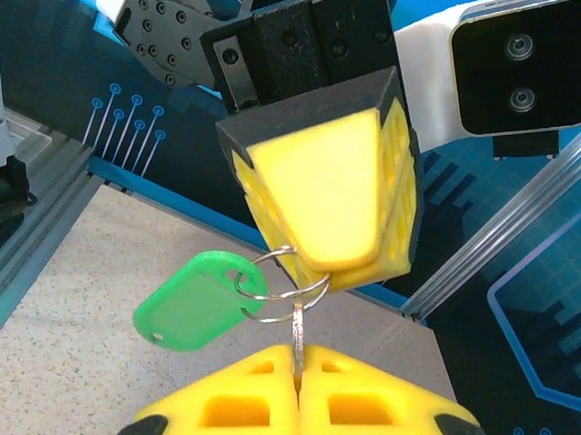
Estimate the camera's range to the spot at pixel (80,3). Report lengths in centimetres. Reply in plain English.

From where the picture was taken, the spot at pixel (80,3) is about 61.1 cm away.

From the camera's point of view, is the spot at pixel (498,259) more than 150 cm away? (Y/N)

N

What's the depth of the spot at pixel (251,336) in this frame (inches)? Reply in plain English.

The spot at pixel (251,336) lies at roughly 24.7 in from the camera.

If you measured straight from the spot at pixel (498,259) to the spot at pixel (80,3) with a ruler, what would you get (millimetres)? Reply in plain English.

A straight line from the spot at pixel (498,259) to the spot at pixel (80,3) would be 838 mm long.

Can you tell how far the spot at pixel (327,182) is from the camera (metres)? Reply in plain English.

The camera sees the spot at pixel (327,182) at a depth of 0.101 m.

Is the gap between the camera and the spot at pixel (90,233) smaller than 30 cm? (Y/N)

N

